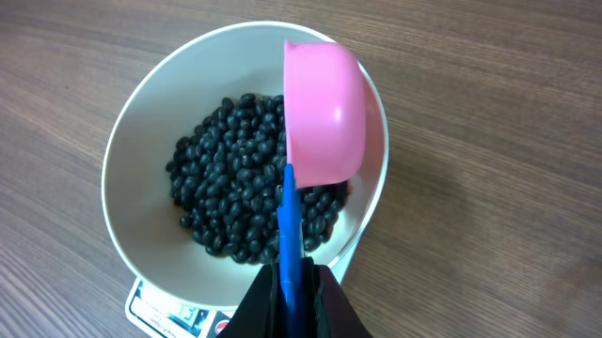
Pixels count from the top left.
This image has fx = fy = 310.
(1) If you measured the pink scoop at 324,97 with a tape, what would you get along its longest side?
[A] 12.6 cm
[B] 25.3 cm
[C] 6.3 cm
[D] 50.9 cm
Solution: [C]
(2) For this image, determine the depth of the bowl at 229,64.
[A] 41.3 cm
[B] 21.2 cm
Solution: [B]
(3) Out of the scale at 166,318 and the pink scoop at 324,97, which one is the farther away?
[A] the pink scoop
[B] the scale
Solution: [B]
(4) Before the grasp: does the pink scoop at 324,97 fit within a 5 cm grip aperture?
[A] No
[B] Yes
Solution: [B]
